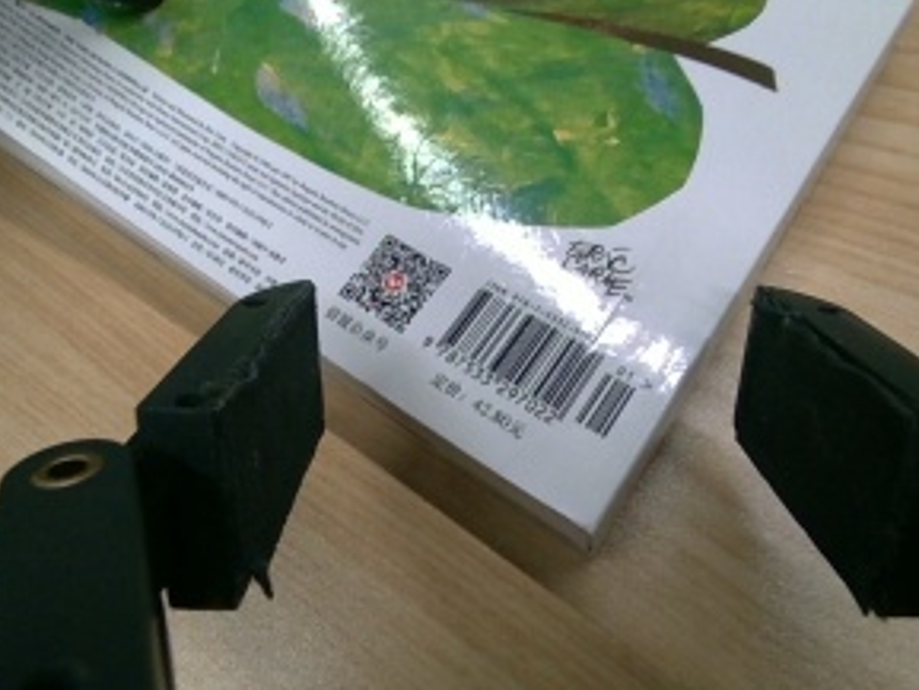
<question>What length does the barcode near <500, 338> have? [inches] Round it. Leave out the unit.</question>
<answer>1</answer>
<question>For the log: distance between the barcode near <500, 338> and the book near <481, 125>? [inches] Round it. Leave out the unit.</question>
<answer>2</answer>
